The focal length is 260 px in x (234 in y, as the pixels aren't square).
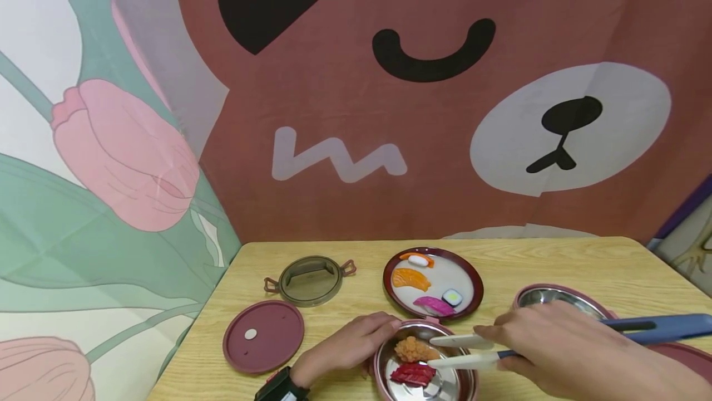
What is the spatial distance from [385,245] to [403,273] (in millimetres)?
121

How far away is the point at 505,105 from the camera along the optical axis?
461 mm

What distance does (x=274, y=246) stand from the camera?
2.367ft

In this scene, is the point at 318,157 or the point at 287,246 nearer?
the point at 318,157

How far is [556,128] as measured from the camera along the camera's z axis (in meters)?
0.480

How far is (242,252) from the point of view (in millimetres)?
714

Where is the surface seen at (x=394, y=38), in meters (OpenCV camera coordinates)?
(0.063, -0.275, 0.402)

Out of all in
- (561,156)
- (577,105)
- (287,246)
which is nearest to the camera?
(577,105)

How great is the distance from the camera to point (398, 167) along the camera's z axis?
21.53 inches

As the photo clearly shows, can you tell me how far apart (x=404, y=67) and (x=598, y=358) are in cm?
45.3

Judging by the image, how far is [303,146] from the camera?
54.5cm

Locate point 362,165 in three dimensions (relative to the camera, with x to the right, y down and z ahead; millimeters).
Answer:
(20, -81, 549)

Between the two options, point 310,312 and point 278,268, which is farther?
point 278,268

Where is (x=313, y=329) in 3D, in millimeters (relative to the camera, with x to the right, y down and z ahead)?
(-77, 273, 503)

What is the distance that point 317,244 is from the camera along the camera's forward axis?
0.713 m

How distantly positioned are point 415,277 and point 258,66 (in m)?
0.538

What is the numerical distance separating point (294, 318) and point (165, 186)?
36.3 centimetres

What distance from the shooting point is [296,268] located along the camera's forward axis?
23.30 inches

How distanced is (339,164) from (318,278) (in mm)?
281

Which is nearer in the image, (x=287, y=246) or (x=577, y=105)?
(x=577, y=105)

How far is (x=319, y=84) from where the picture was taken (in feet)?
1.511

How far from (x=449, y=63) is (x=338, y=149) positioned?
0.823 feet

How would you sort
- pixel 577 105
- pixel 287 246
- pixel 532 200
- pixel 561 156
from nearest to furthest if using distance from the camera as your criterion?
1. pixel 577 105
2. pixel 561 156
3. pixel 532 200
4. pixel 287 246
